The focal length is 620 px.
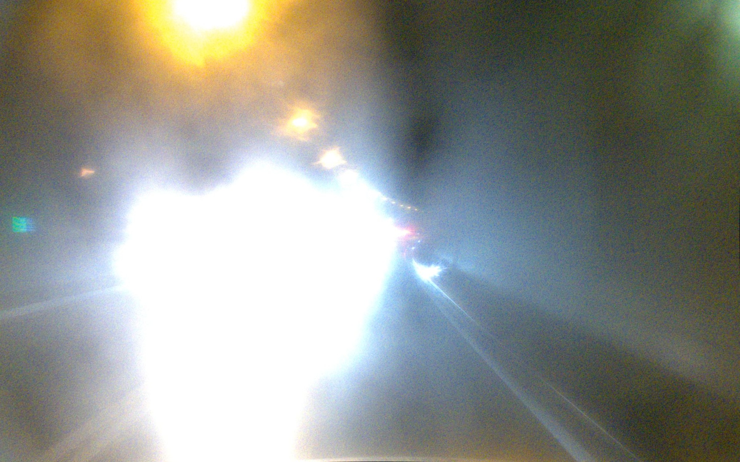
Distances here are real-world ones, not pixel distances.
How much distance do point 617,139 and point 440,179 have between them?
21876 mm

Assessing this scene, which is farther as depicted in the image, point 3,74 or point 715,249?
point 3,74

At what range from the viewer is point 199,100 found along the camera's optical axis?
17704 millimetres

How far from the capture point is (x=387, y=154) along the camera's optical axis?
102ft

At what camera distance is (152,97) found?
53.4ft

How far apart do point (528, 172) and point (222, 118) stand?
11618mm

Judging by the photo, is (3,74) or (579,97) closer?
(579,97)

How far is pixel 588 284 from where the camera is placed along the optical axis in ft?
29.5

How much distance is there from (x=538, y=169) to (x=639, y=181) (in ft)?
15.5

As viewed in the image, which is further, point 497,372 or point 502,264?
point 502,264

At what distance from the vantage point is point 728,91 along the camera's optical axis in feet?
18.5

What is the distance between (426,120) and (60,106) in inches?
448

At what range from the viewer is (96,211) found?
16799 mm

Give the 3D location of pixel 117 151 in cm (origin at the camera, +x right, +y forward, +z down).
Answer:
(-716, 1721, -199)

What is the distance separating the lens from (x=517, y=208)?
1408 centimetres

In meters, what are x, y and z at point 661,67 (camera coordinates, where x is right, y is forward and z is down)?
(3.09, 6.73, -1.65)

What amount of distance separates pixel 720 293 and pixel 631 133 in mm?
2646

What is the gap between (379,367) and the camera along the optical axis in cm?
712

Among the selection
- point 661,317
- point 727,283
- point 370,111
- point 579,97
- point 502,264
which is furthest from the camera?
point 370,111

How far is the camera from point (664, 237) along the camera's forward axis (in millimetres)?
6830

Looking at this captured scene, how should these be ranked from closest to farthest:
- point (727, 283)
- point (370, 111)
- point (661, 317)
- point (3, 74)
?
point (727, 283) → point (661, 317) → point (3, 74) → point (370, 111)

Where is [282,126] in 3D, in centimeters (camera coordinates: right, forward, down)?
(-341, 2273, -350)

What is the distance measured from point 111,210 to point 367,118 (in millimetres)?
8349
